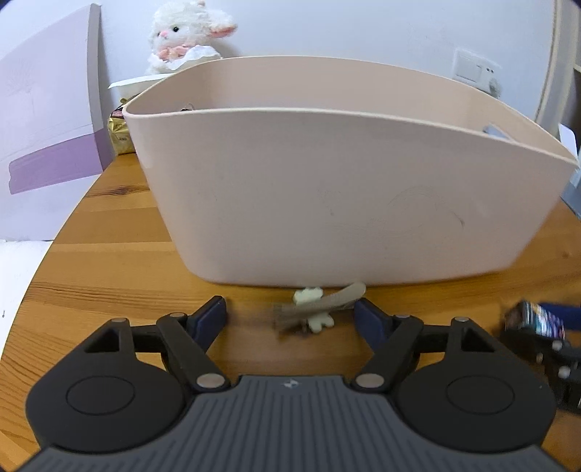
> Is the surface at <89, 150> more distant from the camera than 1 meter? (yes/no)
no
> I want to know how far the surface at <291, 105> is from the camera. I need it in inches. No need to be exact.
The camera is 10 inches from the surface at <291, 105>.
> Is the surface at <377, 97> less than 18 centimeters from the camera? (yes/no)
no
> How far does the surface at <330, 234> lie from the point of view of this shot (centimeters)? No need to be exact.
12 centimeters from the camera.
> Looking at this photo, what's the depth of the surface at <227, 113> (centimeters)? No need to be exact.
8 centimeters or so.
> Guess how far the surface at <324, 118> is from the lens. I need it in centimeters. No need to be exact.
The depth is 8 centimeters.
